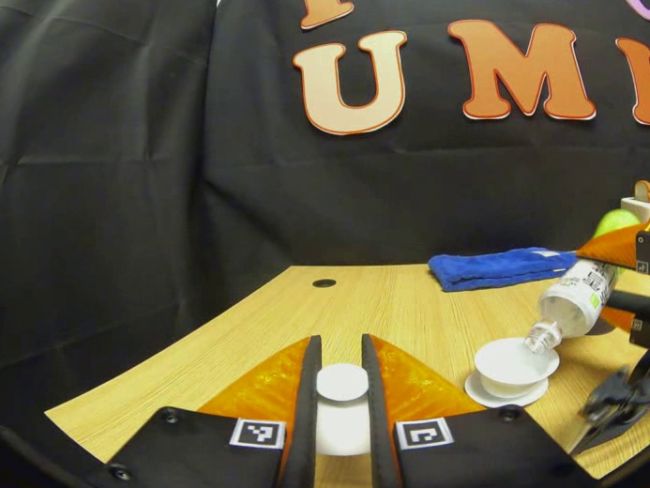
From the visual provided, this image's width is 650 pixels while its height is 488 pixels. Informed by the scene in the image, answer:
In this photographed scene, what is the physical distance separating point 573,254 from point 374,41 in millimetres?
800

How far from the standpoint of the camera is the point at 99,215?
1.626 feet

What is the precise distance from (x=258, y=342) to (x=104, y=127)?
0.59 meters

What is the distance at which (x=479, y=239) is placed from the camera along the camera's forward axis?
68.0 cm

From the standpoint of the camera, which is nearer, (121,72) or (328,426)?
(328,426)

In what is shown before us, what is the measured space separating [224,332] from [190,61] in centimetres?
85.8

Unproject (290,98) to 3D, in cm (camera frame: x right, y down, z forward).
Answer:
(-10.2, -46.2, 74.9)

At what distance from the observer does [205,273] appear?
786 millimetres

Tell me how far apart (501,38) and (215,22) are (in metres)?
0.97

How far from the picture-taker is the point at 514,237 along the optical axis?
25.44 inches

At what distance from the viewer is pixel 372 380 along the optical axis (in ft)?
0.37

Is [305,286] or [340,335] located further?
[305,286]

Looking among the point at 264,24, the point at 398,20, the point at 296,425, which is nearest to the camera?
the point at 296,425

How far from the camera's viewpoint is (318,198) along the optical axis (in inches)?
31.16

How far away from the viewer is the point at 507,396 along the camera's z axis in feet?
0.72

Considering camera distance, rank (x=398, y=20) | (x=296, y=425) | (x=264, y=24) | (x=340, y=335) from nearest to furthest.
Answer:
(x=296, y=425), (x=340, y=335), (x=398, y=20), (x=264, y=24)

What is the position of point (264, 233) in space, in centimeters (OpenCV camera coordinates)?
(-17.8, -3.4, 87.7)

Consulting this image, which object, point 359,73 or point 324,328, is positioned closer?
point 324,328

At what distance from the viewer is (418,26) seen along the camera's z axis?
566 millimetres

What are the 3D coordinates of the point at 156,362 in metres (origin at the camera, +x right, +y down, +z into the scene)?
(-0.241, 0.201, 0.353)

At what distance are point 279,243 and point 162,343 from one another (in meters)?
0.46

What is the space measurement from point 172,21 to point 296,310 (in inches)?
38.90

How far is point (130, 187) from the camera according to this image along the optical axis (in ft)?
1.84
